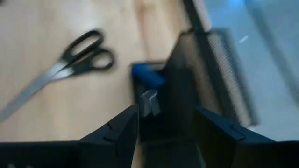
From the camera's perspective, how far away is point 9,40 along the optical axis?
227mm

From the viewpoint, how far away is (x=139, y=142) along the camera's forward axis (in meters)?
0.207

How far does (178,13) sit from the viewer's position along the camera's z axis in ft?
0.969

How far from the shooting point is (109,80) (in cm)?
23.1

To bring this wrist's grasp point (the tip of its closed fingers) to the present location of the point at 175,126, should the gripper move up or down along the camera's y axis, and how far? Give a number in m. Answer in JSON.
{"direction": "down", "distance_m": 0.037}

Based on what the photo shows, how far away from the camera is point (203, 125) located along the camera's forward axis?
0.085 meters

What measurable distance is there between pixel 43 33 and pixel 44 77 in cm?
7.7

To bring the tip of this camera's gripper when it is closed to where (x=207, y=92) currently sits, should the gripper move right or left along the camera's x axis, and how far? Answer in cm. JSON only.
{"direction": "right", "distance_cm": 4.4}

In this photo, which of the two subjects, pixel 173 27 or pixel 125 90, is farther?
pixel 173 27

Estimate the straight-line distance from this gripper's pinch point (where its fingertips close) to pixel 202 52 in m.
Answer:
0.076

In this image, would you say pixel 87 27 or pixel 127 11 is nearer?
pixel 87 27

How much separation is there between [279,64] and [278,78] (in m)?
0.117

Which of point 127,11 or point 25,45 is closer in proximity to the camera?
point 25,45

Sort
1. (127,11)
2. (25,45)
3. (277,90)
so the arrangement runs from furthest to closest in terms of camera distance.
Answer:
(277,90) → (127,11) → (25,45)

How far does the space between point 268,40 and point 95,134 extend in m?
1.458

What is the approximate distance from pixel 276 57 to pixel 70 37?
1360mm

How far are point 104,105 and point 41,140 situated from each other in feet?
0.290

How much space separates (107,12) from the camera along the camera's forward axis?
10.67 inches

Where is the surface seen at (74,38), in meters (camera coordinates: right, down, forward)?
(-0.127, -0.075, 0.245)

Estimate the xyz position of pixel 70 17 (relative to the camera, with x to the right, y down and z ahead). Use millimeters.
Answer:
(-139, -114, 256)

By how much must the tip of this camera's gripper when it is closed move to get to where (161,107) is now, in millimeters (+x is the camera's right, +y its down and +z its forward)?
(3, 16, 113)

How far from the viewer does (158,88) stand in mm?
223

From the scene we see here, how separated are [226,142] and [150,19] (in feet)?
0.860

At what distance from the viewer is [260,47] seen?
1.106 m

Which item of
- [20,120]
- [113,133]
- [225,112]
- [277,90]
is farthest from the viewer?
[277,90]

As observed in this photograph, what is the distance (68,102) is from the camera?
211 mm

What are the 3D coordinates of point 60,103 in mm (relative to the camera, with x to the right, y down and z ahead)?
(-128, 28, 210)
